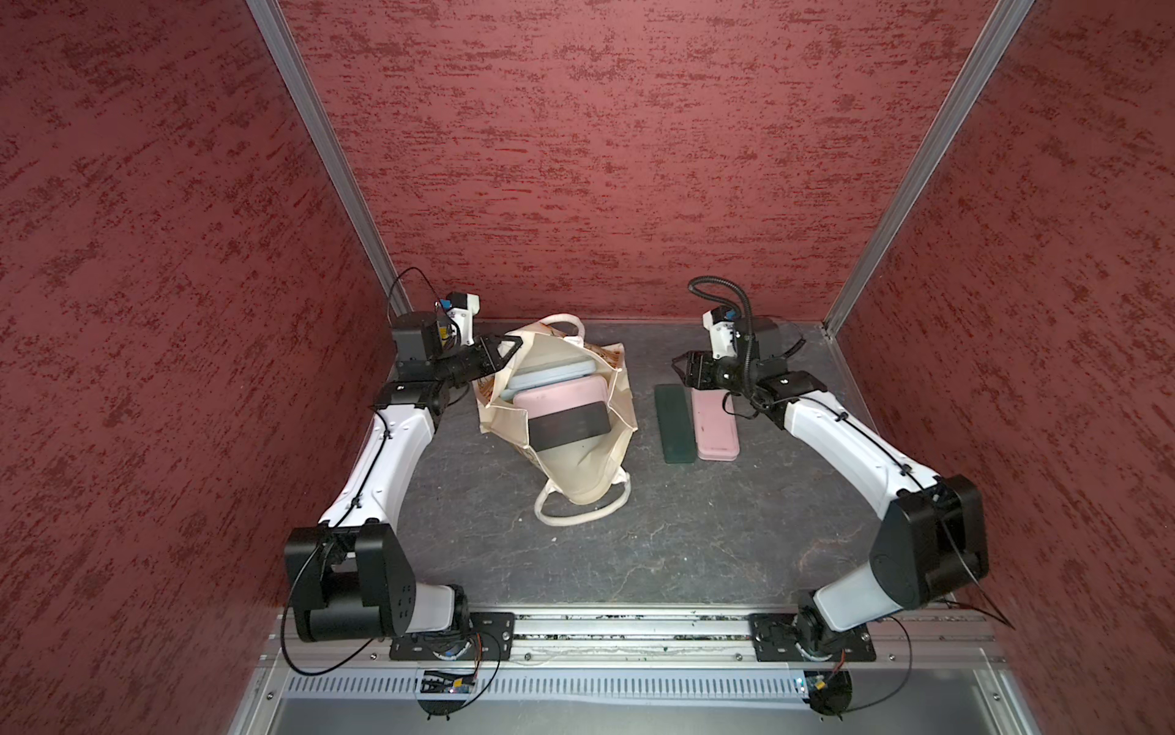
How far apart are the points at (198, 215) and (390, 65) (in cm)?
40.8
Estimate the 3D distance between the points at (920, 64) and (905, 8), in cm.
10.8
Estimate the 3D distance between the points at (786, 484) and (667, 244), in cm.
60.4
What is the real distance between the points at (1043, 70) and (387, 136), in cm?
112.1
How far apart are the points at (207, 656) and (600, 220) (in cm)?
100.6
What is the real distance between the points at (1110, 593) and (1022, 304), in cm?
41.8
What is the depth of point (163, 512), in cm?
56.9
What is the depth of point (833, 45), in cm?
75.4
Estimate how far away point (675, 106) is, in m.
0.82
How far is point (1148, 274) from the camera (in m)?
0.55
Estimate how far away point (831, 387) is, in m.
1.10
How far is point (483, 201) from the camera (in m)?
0.98
